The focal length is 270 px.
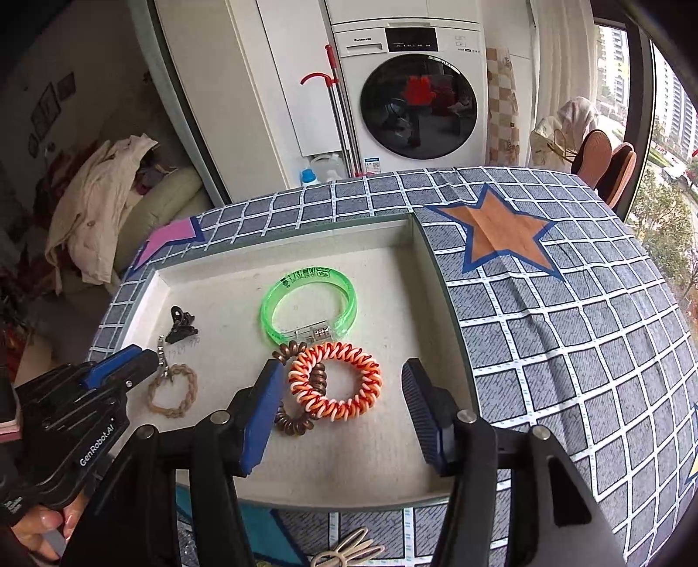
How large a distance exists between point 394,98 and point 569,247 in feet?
3.273

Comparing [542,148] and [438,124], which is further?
[438,124]

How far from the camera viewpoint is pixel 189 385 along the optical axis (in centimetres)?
18.3

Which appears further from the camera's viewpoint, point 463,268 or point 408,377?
point 463,268

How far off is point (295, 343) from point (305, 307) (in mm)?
52

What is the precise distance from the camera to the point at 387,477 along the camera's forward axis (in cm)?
13.0

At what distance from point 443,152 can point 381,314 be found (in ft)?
3.726

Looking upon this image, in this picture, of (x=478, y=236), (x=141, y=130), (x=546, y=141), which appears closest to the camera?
(x=478, y=236)

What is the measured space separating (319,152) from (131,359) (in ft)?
4.043

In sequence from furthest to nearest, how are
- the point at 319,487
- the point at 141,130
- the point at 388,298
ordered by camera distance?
the point at 141,130, the point at 388,298, the point at 319,487

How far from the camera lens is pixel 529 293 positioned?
7.30 inches

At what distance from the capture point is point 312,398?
0.468ft

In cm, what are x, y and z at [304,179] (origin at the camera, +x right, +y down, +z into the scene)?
(-16.4, -52.7, 111.0)

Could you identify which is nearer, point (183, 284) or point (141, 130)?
point (183, 284)

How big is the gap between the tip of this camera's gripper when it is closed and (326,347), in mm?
42

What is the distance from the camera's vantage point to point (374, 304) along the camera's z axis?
0.210 m

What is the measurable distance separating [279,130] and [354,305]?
1.048 m

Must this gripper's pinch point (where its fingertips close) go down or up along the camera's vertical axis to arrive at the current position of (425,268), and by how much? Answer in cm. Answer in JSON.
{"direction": "up", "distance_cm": 6.0}

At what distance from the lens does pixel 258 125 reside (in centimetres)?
75.3

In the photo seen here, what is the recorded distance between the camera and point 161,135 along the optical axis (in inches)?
32.02

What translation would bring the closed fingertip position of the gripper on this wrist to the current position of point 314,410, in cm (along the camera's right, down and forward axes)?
(-1.6, 2.7, 1.3)

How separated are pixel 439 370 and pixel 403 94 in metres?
1.114

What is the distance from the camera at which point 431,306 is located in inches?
7.56

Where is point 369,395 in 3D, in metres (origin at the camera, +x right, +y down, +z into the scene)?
(0.017, 0.058, 0.151)

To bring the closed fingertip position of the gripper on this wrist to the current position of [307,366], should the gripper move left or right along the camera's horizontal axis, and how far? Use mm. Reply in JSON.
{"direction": "left", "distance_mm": 22}

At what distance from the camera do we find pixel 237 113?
70.8cm

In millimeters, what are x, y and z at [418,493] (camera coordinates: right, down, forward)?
(44, 112, 119)
